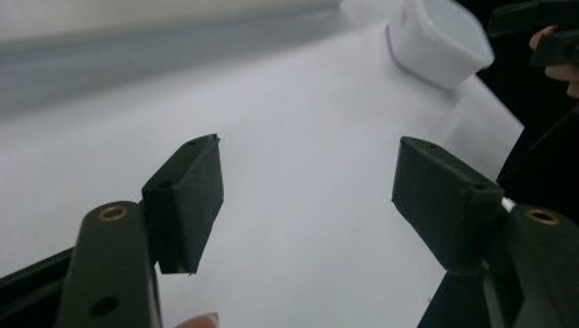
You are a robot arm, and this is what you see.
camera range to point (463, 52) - 359 mm.
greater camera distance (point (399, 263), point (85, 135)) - Point (399, 263).
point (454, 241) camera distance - 81 mm.
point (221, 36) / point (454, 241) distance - 261 mm.
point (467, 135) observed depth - 397 mm.
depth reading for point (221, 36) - 273 mm.
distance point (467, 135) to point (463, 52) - 109 mm.
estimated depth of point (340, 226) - 239 mm.
